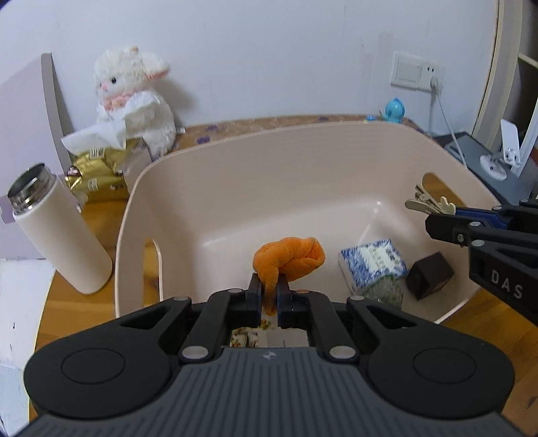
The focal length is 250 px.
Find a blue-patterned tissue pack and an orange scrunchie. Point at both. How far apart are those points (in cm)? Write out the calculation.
Blue-patterned tissue pack: pixel (371, 262), depth ≈ 23.1 cm
Orange scrunchie: pixel (289, 257), depth ≈ 14.8 cm
Difference in the image plane ≈ 9.1 cm
Depth difference = 23.1 - 14.8 = 8.3 cm
Total distance = √(difference in the image plane² + depth difference²) = √(9.1² + 8.3²) = 12.3 cm
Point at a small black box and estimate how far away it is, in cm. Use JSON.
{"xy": [428, 276], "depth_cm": 20.4}
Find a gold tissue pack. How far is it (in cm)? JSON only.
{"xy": [98, 171], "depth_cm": 32.4}
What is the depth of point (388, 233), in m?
0.284
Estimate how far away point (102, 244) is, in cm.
28.7
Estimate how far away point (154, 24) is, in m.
0.336
